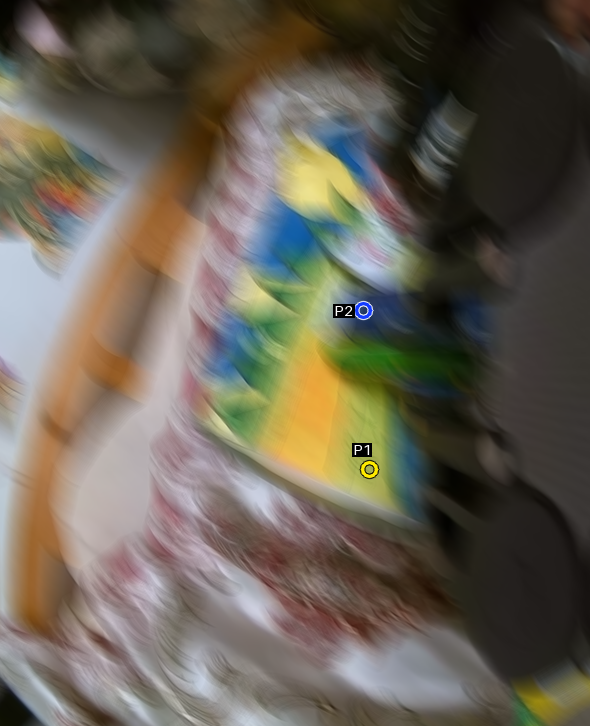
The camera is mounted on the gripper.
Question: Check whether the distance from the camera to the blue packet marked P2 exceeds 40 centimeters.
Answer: No.

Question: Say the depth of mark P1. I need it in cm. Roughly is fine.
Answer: 20

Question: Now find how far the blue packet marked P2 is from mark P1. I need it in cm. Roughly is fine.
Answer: 10

